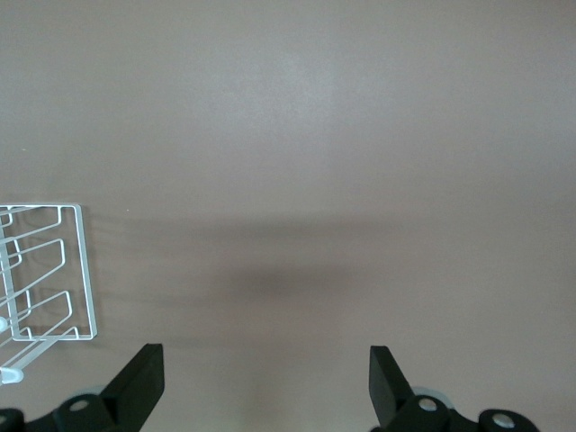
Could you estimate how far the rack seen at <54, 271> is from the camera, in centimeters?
56.0 cm
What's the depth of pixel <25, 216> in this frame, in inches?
21.3 in
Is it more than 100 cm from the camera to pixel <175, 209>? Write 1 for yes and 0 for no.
0
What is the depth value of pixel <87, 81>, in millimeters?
500 mm
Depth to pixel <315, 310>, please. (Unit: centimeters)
57.2 cm
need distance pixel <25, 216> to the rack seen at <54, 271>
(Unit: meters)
0.096 m
